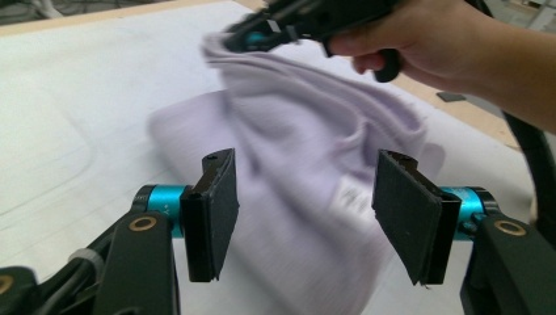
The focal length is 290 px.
Q1. I need to know: is the spot at pixel [78, 37] over 70 cm from the camera? Answer in JSON.
A1. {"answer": false}

Q2. Please report the distance between the lens and the spot at pixel [16, 189]. Use centimetres. Answer in JSON.
A2. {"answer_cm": 18.7}

Q3. Order the spot at pixel [104, 33] and the spot at pixel [223, 278] by distance to the camera: which is closest? Answer in JSON.
A3. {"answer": "spot at pixel [223, 278]"}

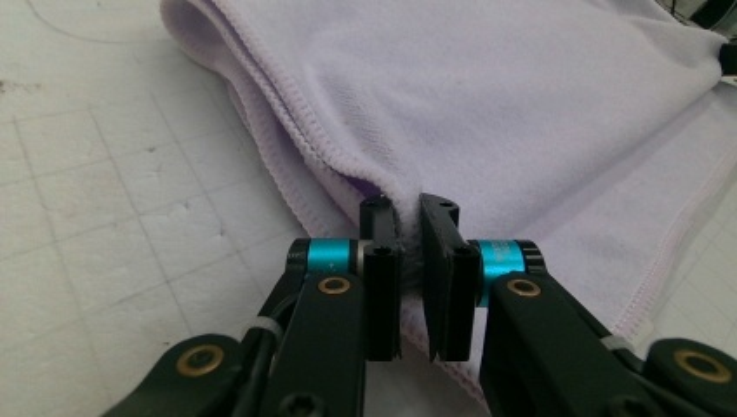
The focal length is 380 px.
Q4. I need to know: is the spot at pixel [657, 284] over 30 cm from the camera? Answer in JSON.
A4. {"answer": false}

Q5. Please report the distance between the lens and the spot at pixel [635, 292]. Use centimetres. Answer in JSON.
A5. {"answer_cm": 14.0}

Q6. Order the spot at pixel [520, 228] and the spot at pixel [99, 169] by distance to the camera: which is closest? Answer in JSON.
A6. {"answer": "spot at pixel [99, 169]"}

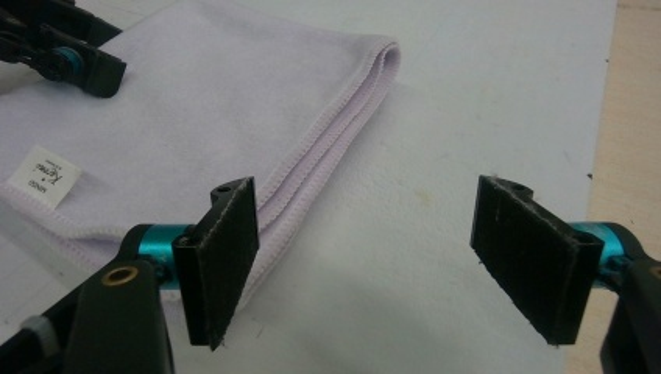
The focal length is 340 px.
Q7. I need to know: is the spot at pixel [544, 117] over 10 cm from the camera? Answer in JSON.
A7. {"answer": true}

Q8. Please report the distance between the lens and the spot at pixel [407, 35]. Use centimetres. Answer in JSON.
A8. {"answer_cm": 27.8}

Q9. Order the spot at pixel [565, 317] and the spot at pixel [250, 328] by distance to the camera: which is closest? Answer in JSON.
A9. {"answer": "spot at pixel [565, 317]"}

